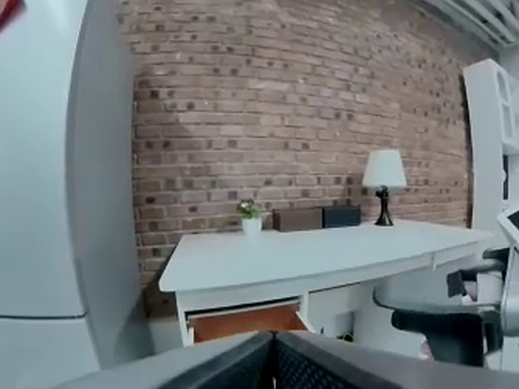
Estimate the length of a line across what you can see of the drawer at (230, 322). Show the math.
True span ≈ 30.1 cm
Edge pixels: (187, 327), (303, 315)
Apparent span = √((303 − 187)² + (327 − 315)²) = 117 px
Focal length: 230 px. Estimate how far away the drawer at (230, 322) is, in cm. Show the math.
Distance from the camera = focal length × true span ÷ apparent span = 230 × 30.1 ÷ 117 = 59.2 cm
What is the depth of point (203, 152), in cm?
99.7
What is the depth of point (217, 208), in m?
1.04
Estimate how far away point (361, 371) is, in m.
0.07
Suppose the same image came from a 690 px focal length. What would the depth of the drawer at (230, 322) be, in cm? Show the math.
Distance from the camera = focal length × true span ÷ apparent span = 690 × 30.1 ÷ 117 = 177.5 cm
